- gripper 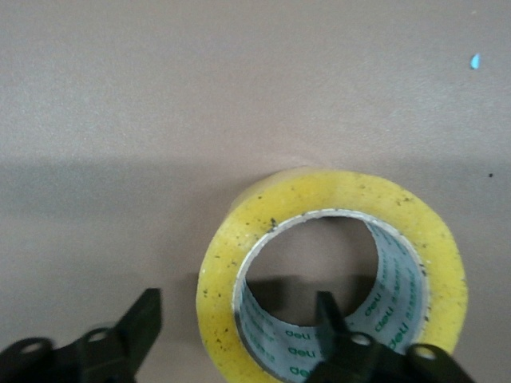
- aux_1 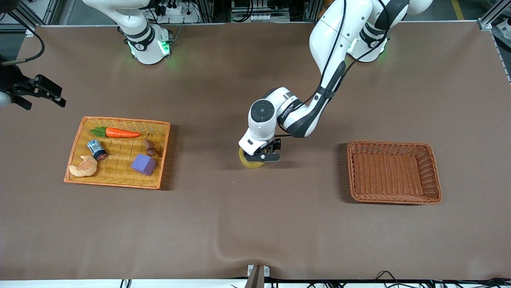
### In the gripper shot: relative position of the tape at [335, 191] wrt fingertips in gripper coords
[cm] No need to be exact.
Measured from the fingertips in the gripper frame, the tape at [335, 191] lies 4 cm right, 7 cm up and 4 cm back.

